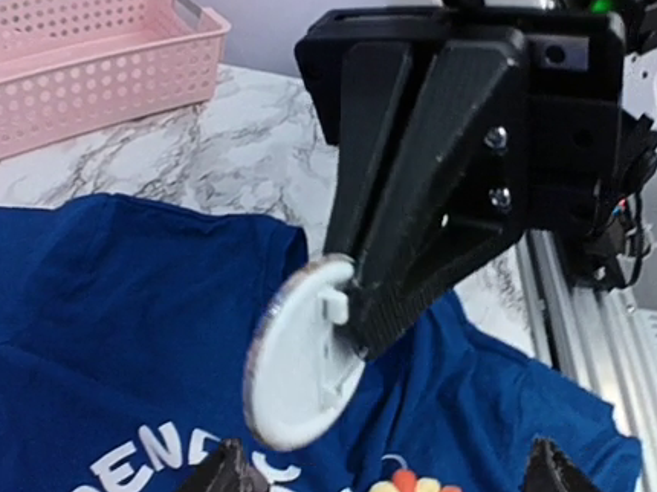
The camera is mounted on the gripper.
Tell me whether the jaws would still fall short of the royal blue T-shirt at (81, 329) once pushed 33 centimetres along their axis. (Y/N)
N.
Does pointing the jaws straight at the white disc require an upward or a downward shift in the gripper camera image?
Up.
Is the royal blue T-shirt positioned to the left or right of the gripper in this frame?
Left.
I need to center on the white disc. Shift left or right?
Left.
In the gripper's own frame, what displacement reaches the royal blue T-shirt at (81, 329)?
19.7 centimetres to the left, then 11.3 centimetres down, then 16.6 centimetres forward.
